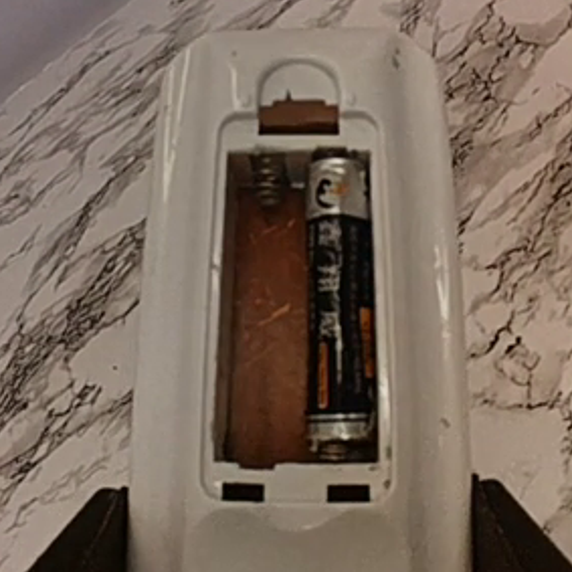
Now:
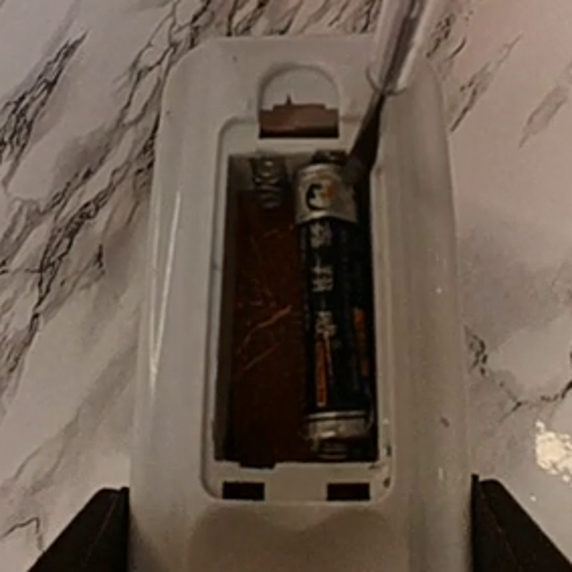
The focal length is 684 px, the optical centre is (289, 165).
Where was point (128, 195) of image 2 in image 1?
hidden
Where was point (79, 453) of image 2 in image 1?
hidden
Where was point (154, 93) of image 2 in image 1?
hidden
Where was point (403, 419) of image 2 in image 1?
moved
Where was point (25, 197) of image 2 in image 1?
hidden
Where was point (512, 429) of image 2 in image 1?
out of view
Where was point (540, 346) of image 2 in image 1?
out of view
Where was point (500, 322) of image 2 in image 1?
out of view
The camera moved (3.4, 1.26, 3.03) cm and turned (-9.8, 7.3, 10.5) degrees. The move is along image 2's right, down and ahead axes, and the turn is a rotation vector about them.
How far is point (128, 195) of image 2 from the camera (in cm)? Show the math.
Same point in image 1: hidden, so can't triangulate
Estimated depth ~ 21.6 cm
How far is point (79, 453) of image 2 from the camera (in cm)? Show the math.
Same point in image 1: hidden, so can't triangulate
Estimated depth ~ 17.4 cm
